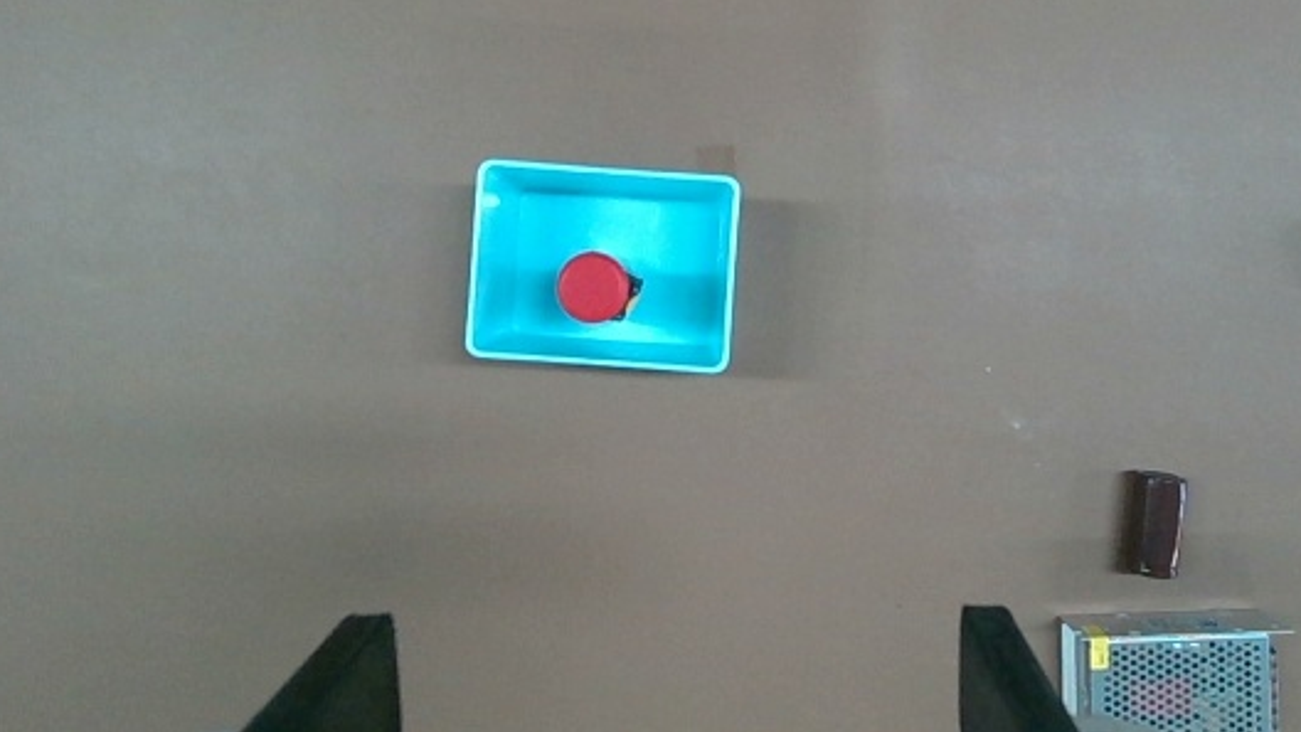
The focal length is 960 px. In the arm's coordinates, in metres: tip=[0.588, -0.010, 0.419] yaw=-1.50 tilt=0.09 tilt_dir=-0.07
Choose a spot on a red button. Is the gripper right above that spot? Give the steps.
Red button: at (592, 287)
Where the gripper would land: (721, 371)
Gap right in the picture ≈ -0.062 m
Gap up in the picture ≈ 0.056 m
Picture right, in the arm's axes = (cos(yaw), sin(yaw)) = (cos(-1.50), sin(-1.50)) = (0.071, -0.997)
Picture up, in the arm's axes = (-sin(yaw), cos(yaw)) = (0.997, 0.071)
Move = gap right × picture right + gap up × picture up = -0.062 × (0.071, -0.997) + 0.056 × (0.997, 0.071) = (0.051, 0.066) m
New position = tip + move = (0.588, -0.010) + (0.051, 0.066) = (0.639, 0.056) m
Distance to move = √(0.051² + 0.066²) = 0.083 m
Lined up (within 0.02 m)? 0.083 ≥ 0.02, so no
